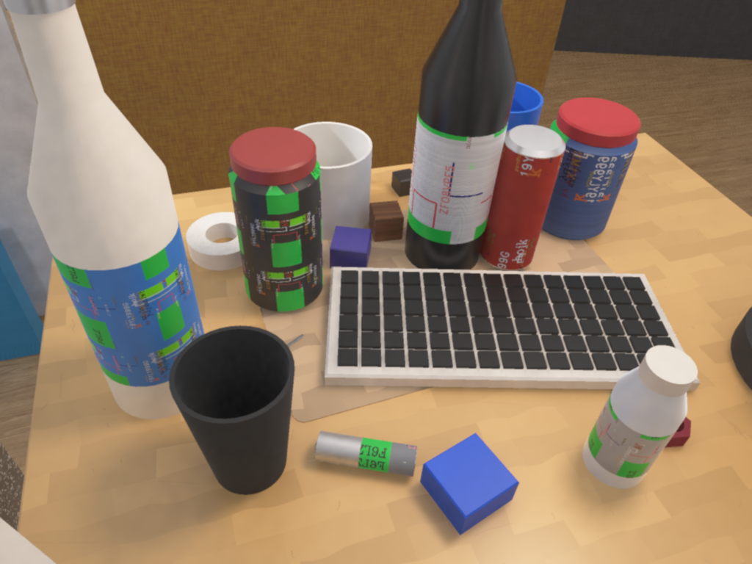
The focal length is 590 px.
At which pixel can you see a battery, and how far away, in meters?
(366, 453), 0.407 meters

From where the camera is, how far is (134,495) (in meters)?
0.398

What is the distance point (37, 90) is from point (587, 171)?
1.496ft

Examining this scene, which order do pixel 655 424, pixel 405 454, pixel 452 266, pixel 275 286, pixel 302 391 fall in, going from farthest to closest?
pixel 452 266 → pixel 275 286 → pixel 302 391 → pixel 405 454 → pixel 655 424

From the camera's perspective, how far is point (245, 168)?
0.428 m

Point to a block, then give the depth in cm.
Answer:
[468,482], 38.7 cm

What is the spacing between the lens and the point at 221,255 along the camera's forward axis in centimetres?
55.2

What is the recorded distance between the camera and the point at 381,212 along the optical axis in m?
0.594

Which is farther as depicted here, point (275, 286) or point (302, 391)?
point (275, 286)

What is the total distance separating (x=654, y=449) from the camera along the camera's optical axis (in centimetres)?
38.2

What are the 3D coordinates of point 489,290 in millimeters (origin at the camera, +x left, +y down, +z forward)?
(-103, 8, 535)

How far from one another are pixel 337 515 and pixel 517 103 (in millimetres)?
476

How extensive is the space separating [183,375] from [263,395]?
67 mm

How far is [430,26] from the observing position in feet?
2.950

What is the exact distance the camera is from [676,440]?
437mm

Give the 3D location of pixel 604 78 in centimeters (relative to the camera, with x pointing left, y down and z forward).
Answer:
(-122.0, -109.0, 315.4)

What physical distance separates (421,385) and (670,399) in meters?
0.182

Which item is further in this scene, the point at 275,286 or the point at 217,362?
the point at 275,286

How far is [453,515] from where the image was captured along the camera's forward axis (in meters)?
0.384
